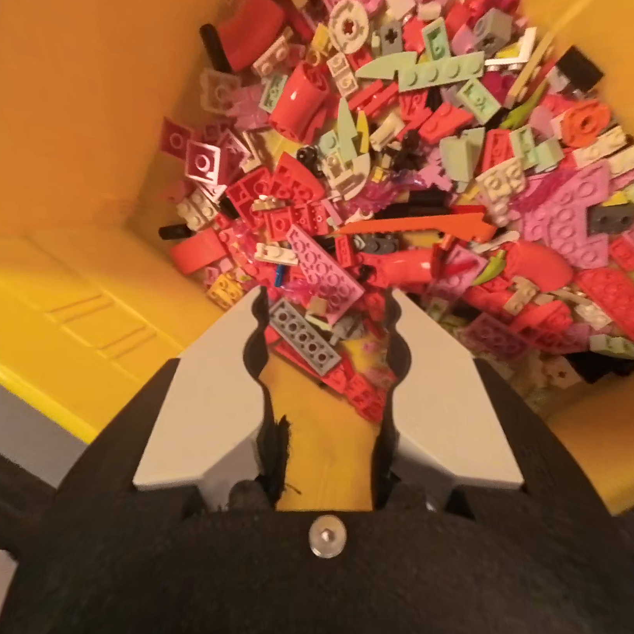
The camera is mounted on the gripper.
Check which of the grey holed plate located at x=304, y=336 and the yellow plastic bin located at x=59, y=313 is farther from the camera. grey holed plate
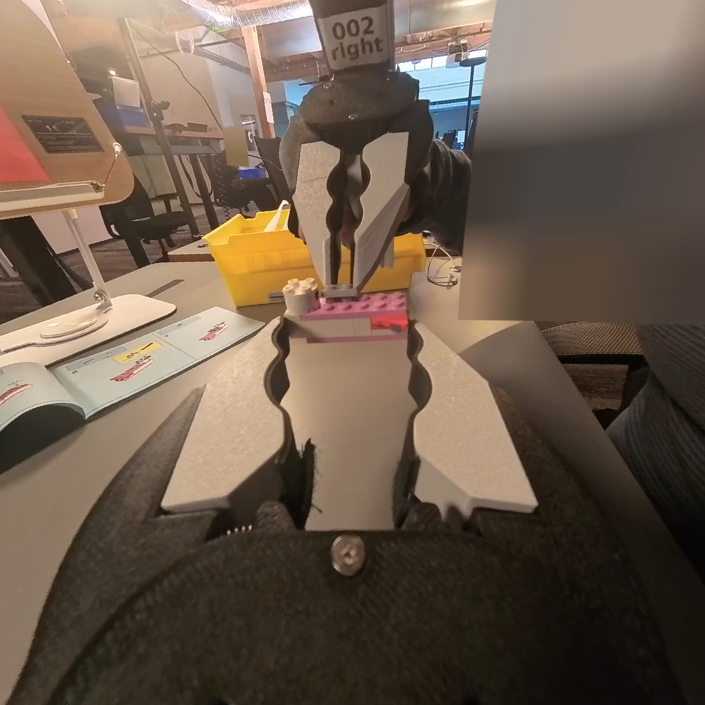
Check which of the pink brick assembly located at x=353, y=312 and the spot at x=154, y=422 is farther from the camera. spot at x=154, y=422
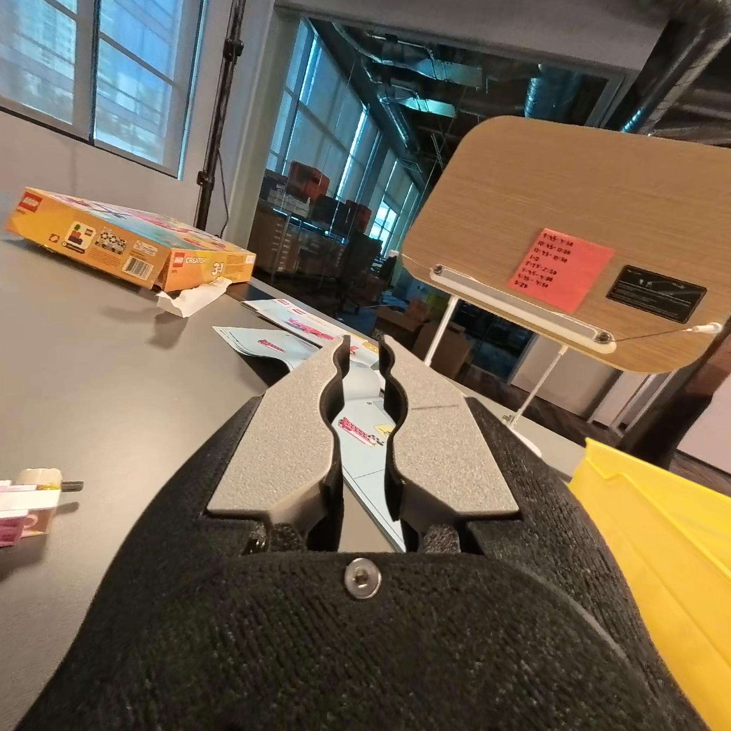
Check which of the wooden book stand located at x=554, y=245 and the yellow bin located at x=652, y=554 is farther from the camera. wooden book stand
